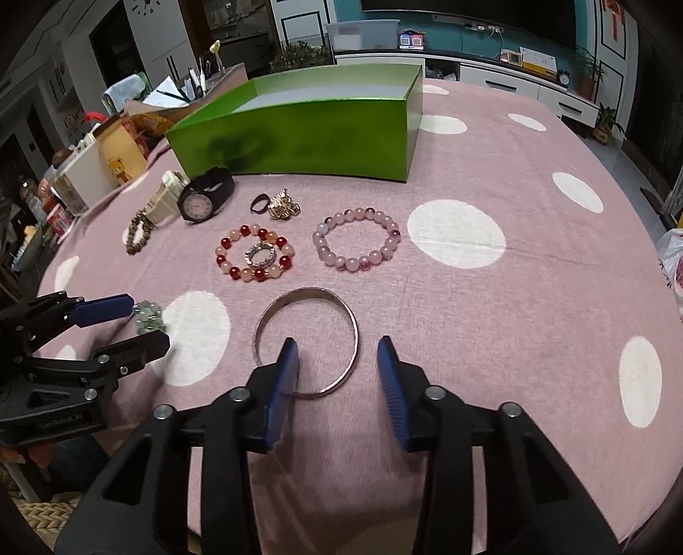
### Give an estimate of the distance between the green box at <299, 145> and the surface at <502, 290>. A rough figure will do.
0.20 meters

### Give an estimate of the distance between the pink beads at <357, 243> and the surface at <229, 250>. A rough figure will do.
0.10 meters

### Give an estimate of the distance between the surface at <422, 465> and the surface at <318, 266>. A rough figure will do.
0.13 meters

### Give an estimate of the distance between the surface at <495, 87> and the surface at <284, 495>. A rough figure will do.
2.07 meters

